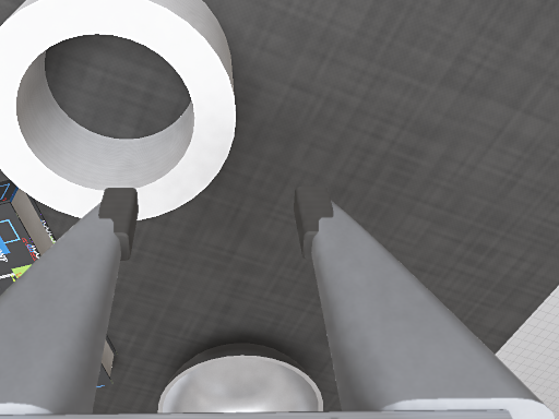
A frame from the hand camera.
From the tips of the fingers, how far is it to the spot at 228,306?
Around 23.3 centimeters
In the direction the gripper is pointing, how far off is the roll of tape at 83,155?
Around 11.6 centimeters
Give me the in-plane correction for aiming the gripper at the bowl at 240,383.
1.6 centimeters to the right, then 25.7 centimeters down
